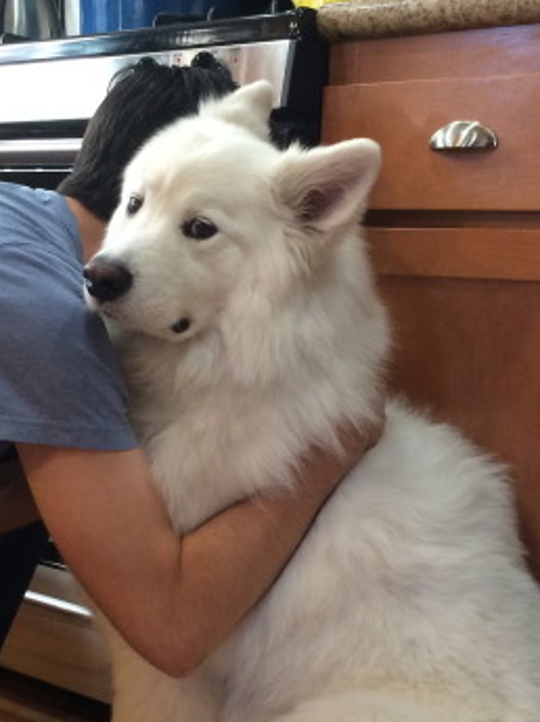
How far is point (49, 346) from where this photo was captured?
1.26m

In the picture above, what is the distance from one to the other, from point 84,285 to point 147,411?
20 centimetres

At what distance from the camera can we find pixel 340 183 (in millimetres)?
1410

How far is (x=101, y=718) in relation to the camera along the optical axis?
7.11ft

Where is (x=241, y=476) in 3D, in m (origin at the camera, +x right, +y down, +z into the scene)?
(-0.04, 0.15, 1.43)

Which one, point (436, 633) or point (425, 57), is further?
point (425, 57)

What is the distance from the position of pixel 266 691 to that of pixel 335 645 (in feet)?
0.43

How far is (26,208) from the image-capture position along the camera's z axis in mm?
1421

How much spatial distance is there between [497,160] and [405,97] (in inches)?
7.4

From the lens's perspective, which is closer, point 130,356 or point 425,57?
point 130,356

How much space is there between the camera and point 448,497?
154 centimetres

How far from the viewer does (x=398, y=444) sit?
1581 mm

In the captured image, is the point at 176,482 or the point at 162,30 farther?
the point at 162,30

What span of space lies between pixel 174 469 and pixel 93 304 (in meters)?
0.23

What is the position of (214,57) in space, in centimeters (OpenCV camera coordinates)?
(-9, -51, 197)

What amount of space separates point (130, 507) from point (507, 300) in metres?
0.70

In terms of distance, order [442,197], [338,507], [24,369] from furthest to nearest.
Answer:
[442,197]
[338,507]
[24,369]

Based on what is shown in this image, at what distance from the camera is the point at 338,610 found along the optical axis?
146 centimetres

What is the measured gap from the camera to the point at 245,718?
153 cm

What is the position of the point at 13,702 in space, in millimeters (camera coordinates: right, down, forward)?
(-522, 693, 2238)

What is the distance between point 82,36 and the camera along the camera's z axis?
2.21 m

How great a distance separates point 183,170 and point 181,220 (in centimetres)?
7

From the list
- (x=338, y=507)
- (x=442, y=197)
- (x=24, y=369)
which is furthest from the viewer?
(x=442, y=197)
